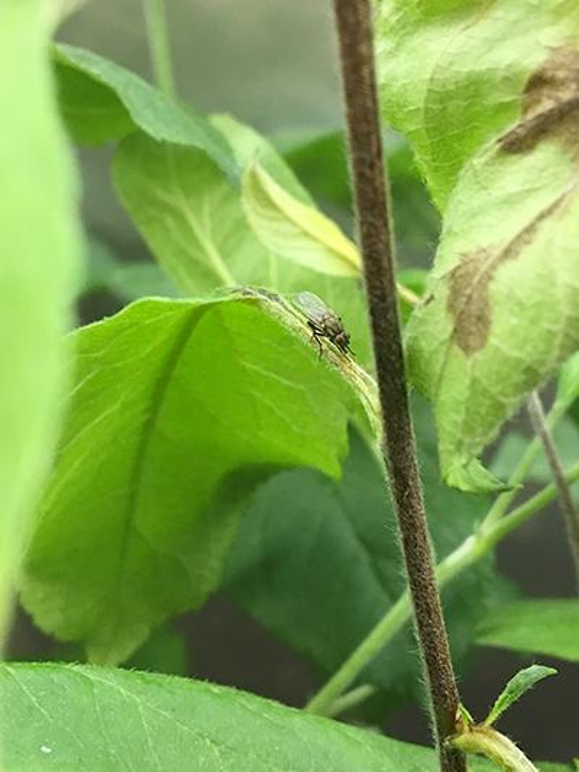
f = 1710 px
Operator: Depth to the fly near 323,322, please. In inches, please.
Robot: 4.9 in
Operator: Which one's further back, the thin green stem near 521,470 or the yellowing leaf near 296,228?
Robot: the thin green stem
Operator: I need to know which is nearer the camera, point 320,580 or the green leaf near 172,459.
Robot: the green leaf near 172,459
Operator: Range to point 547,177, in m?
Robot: 0.101 m
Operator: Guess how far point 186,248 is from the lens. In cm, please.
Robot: 18.2 cm
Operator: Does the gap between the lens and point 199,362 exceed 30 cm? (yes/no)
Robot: no
